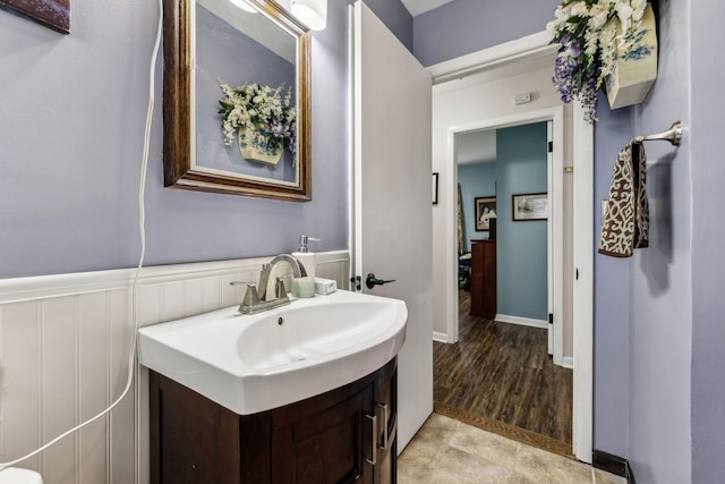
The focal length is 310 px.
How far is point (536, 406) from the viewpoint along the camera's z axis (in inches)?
77.3

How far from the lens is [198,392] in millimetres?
603

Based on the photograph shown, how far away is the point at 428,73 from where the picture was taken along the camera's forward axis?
1.84 meters

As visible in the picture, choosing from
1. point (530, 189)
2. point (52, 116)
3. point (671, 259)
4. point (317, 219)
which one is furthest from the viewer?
point (530, 189)

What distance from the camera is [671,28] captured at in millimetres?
900

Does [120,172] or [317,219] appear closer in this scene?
[120,172]

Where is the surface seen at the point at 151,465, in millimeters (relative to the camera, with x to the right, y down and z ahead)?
(-537, 567, 786)

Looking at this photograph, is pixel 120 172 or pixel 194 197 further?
pixel 194 197

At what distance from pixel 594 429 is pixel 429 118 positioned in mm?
1824

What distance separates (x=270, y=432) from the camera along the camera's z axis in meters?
0.55

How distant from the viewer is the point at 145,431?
0.79m

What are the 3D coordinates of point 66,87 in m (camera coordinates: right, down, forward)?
(-0.64, -0.33, 0.67)

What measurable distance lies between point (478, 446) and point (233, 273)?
153 cm

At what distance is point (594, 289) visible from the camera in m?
1.47

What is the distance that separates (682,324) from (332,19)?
1.63m

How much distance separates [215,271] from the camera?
0.91m

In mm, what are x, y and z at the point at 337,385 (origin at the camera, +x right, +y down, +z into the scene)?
(-49, 274, 589)

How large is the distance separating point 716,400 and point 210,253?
4.29 feet

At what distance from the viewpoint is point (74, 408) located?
0.68 meters

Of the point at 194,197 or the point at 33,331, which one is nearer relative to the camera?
the point at 33,331

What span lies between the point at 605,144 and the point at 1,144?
2020 millimetres

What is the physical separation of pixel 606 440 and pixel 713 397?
1.03 metres

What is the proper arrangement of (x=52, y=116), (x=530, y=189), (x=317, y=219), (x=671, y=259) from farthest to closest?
(x=530, y=189) → (x=317, y=219) → (x=671, y=259) → (x=52, y=116)
